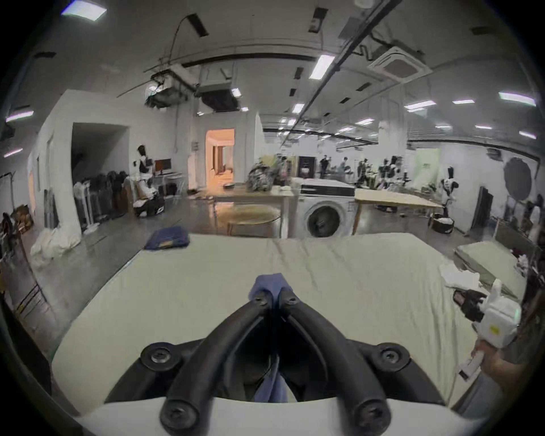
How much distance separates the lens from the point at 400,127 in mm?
4632

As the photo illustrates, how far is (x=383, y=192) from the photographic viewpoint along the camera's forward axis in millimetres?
2057

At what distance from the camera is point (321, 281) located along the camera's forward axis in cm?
63.1

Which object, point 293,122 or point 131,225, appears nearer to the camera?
point 131,225

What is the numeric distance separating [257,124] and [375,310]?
7.001 meters

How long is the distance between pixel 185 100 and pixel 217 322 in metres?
6.559

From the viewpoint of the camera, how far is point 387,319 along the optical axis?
404 mm

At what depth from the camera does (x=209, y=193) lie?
1.535 meters

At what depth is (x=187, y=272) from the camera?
2.056 ft

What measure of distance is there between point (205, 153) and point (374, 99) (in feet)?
25.688

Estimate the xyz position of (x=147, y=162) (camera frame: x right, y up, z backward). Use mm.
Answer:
(-2671, 1200, -2643)

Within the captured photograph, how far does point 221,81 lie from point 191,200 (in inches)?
225.92

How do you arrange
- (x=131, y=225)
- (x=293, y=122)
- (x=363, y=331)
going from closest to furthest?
1. (x=363, y=331)
2. (x=131, y=225)
3. (x=293, y=122)

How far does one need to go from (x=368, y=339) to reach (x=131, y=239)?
3121 millimetres

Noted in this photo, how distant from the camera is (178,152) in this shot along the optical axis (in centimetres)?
496.5

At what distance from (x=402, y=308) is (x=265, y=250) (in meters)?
0.725

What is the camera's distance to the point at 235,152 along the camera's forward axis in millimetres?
5855

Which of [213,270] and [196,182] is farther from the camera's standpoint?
[196,182]

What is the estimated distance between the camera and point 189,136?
4945mm

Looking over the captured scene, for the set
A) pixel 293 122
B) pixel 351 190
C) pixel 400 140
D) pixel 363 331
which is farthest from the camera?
pixel 293 122

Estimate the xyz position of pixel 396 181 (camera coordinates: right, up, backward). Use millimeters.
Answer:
(3384, 1017, -3508)

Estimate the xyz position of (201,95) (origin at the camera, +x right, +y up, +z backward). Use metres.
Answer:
(-2.230, 3.877, -3.817)

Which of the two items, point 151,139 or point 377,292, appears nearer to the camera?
point 377,292
